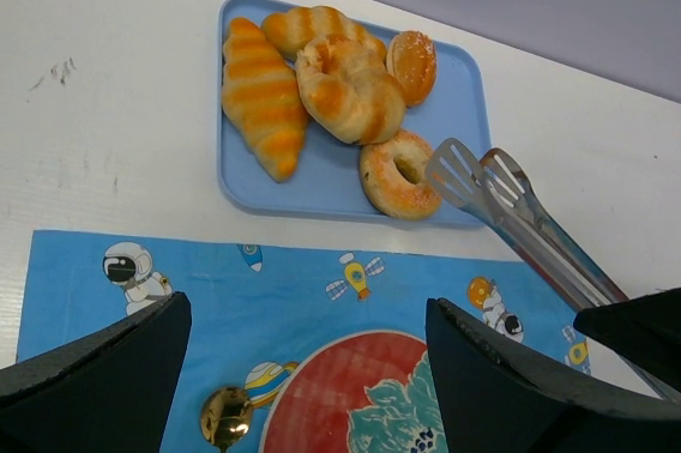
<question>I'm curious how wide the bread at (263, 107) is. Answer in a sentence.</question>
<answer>The bread at (263, 107) is approximately 6.7 cm in width.</answer>
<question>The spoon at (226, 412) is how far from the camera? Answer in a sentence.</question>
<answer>The z-distance from the camera to the spoon at (226, 412) is 35.1 cm.</answer>
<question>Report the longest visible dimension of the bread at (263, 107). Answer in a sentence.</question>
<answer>Tip to tip, the bread at (263, 107) measures about 12.0 cm.</answer>
